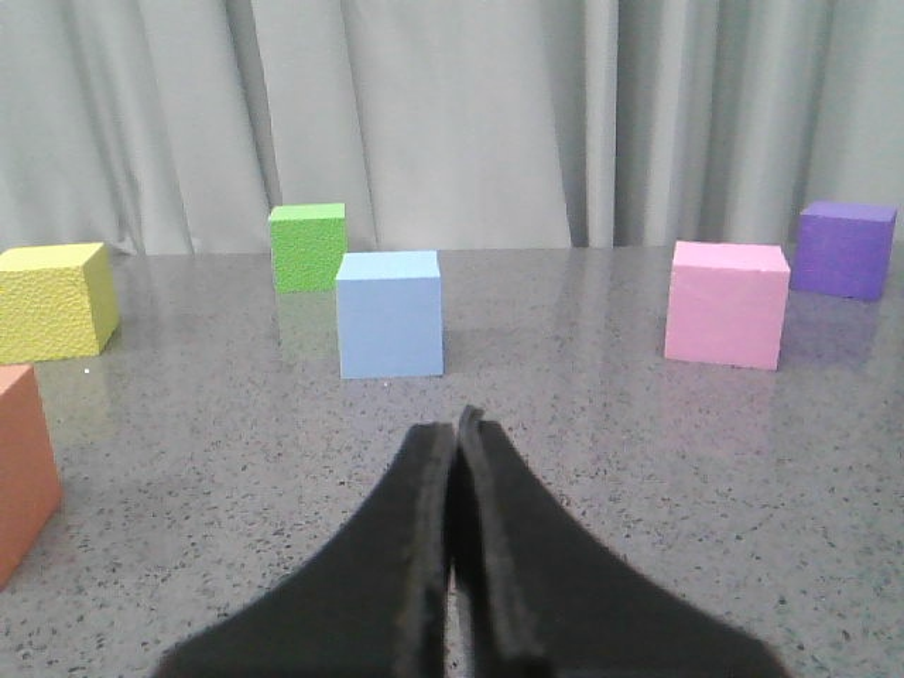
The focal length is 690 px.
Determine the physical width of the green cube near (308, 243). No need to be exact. ~6 cm
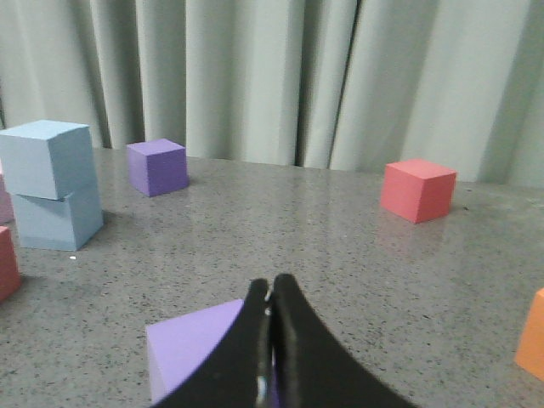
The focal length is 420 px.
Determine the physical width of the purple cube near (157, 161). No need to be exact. ~8 cm
